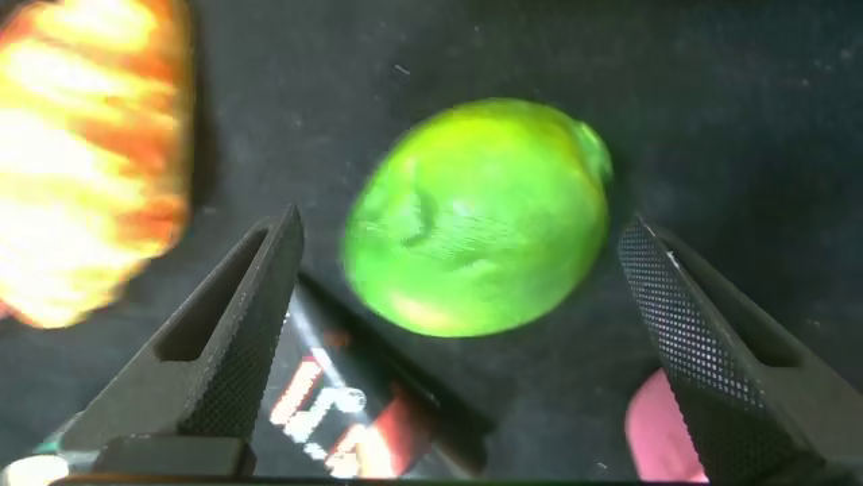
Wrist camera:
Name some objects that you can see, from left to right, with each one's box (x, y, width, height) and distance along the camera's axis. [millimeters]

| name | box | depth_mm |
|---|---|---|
| orange bread | [0, 0, 194, 328] | 135 |
| black marker | [262, 277, 219, 202] | 174 |
| green lime | [343, 100, 269, 236] | 101 |
| pink plastic object | [626, 371, 82, 112] | 174 |

